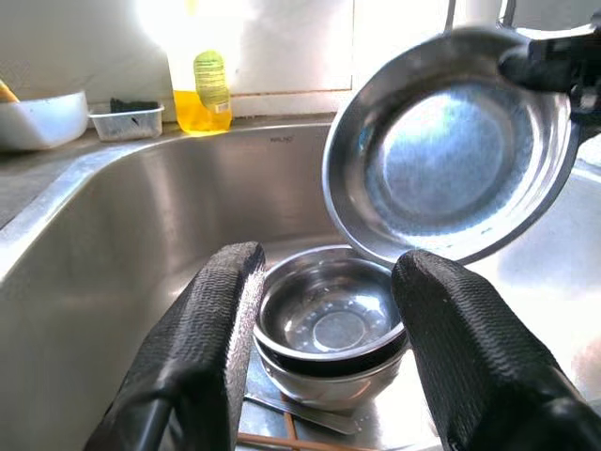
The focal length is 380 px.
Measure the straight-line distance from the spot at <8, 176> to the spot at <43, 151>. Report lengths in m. 0.082
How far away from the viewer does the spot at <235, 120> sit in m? 0.536
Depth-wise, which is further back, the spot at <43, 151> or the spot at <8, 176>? spot at <43, 151>
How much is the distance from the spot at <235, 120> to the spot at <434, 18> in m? 0.324
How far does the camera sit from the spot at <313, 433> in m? 0.331
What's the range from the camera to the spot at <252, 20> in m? 0.503
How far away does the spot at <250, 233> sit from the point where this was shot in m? 0.534
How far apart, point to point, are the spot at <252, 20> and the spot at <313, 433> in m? 0.488
